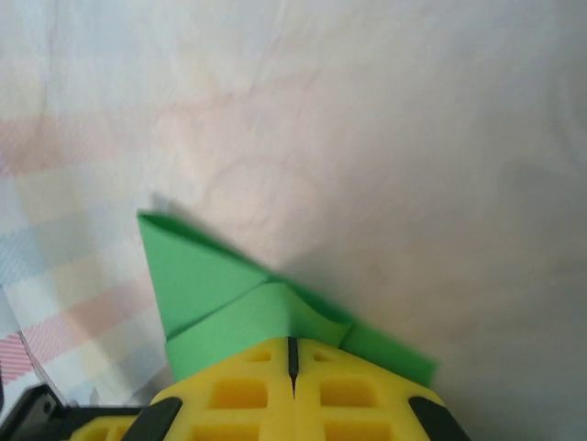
- What's the z-distance of the spot at (146, 343) from the camera? Report lengths in millimetres. Leave out the unit.
= 178
- How much distance separates the camera from the spot at (371, 281)? Report lengths in millimetres. Leave out the unit.
= 72
- What's the depth of the spot at (299, 326) in this frame? Report lengths in millimetres. Leave out the unit.
= 88
